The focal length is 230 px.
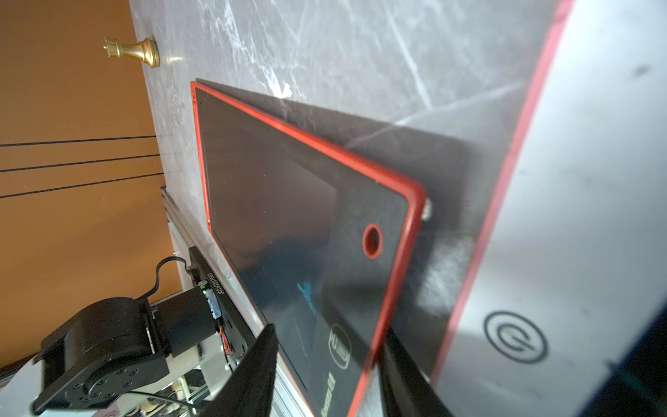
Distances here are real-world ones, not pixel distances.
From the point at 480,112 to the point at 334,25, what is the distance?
6.2cm

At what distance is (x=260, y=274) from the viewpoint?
172 millimetres

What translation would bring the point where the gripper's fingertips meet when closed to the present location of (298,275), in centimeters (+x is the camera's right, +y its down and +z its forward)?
(-1.5, -1.5, 3.1)

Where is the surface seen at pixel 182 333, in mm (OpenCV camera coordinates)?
(-170, 142, 275)

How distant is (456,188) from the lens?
0.069 meters

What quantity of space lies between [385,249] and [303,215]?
0.048 meters

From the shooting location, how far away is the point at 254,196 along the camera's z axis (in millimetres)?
151

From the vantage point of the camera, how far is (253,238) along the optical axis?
16.8 centimetres

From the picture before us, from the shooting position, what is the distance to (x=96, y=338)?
22.4 cm

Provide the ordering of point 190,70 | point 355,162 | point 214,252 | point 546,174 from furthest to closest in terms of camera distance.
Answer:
point 214,252, point 190,70, point 355,162, point 546,174

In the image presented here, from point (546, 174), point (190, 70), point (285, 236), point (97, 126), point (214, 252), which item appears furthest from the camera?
point (97, 126)

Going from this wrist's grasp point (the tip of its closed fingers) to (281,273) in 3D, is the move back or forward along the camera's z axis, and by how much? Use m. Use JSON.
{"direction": "forward", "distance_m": 0.048}

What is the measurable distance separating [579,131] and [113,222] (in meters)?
0.643

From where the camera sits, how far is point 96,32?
1.216 ft

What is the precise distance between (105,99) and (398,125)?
0.542 metres

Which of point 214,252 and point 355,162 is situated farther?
point 214,252

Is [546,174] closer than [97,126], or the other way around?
[546,174]

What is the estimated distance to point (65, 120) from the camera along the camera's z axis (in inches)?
15.00

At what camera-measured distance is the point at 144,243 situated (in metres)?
0.523

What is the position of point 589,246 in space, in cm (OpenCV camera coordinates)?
(5.8, 0.9, 5.1)

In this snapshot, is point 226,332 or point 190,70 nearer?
point 190,70

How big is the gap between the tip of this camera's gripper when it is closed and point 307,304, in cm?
3.1

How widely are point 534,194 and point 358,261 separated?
5.4 cm

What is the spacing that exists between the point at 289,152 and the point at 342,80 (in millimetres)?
38

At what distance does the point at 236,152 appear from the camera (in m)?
0.160

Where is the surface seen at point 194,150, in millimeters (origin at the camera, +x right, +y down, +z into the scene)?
(-146, -55, 260)

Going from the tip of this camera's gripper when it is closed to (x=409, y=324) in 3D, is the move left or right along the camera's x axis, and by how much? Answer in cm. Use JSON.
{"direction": "right", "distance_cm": 3.2}
